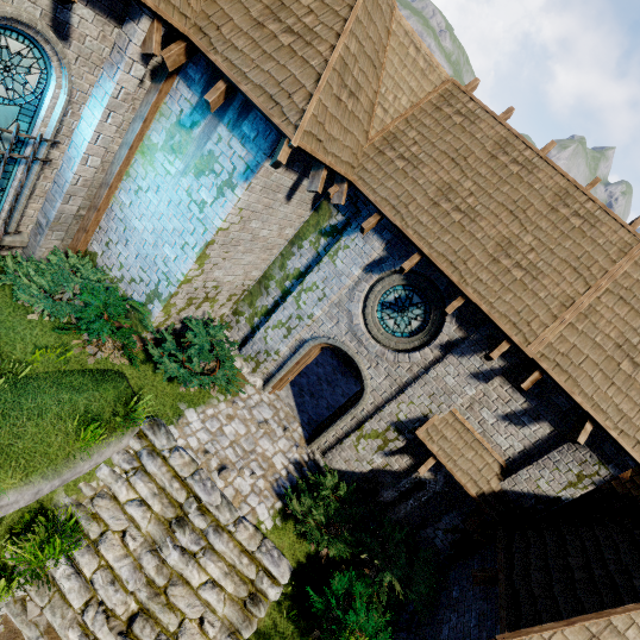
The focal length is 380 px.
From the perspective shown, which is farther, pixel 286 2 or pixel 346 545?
pixel 346 545

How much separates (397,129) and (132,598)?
11389 millimetres

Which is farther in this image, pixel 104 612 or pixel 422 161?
pixel 422 161

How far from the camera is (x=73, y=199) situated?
7.83 m

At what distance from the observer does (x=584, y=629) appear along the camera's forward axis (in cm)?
591

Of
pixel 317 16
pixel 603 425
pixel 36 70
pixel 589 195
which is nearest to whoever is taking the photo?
pixel 36 70

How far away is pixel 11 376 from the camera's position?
665 centimetres

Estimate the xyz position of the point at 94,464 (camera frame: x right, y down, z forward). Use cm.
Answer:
(-430, 275, 699)

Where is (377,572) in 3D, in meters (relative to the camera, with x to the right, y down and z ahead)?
(1.31, 5.83, 8.66)

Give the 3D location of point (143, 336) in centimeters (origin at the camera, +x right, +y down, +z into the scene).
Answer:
(-422, 39, 888)

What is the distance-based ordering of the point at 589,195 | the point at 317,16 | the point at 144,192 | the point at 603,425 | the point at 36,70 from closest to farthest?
the point at 36,70 → the point at 317,16 → the point at 603,425 → the point at 144,192 → the point at 589,195

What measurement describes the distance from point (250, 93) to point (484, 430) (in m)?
8.46

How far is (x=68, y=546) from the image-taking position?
21.8 feet

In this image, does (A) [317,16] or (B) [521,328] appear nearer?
(A) [317,16]

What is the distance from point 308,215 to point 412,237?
9.54 feet

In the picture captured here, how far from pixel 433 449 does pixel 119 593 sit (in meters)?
6.95

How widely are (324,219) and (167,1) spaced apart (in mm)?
5178

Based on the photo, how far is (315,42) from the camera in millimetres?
6834

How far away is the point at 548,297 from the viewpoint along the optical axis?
8.28m

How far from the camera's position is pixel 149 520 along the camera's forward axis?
24.0ft

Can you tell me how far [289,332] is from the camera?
1045 cm

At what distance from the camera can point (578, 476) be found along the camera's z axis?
812 centimetres

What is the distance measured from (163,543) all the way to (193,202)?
6809 mm
